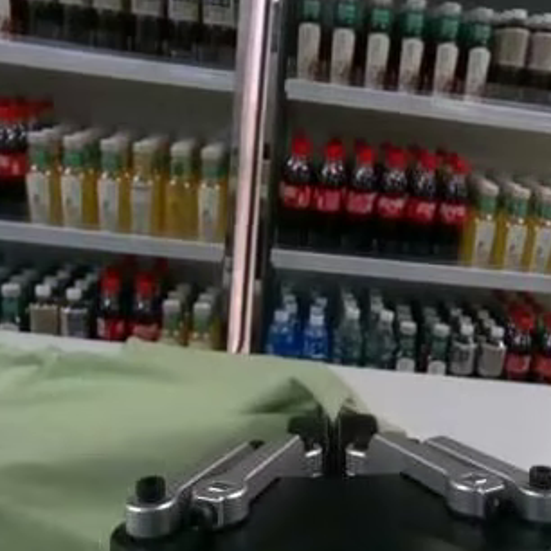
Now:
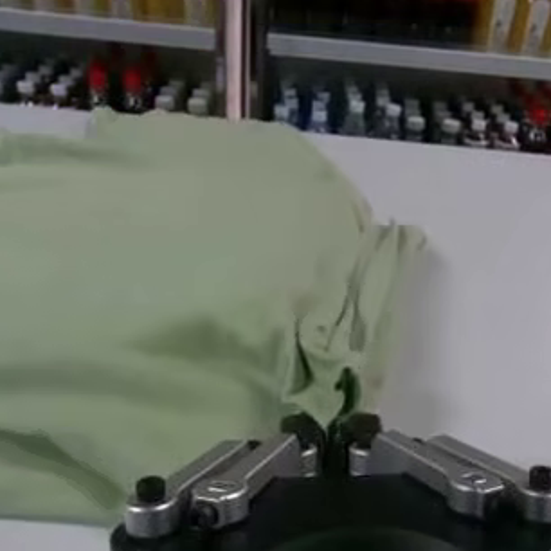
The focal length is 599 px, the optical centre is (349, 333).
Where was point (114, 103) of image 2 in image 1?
[124, 307]
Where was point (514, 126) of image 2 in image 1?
[500, 331]
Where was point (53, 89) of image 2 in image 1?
[68, 293]
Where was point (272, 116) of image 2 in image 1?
[272, 320]
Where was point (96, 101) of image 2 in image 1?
[107, 305]
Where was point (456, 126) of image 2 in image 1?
[446, 331]
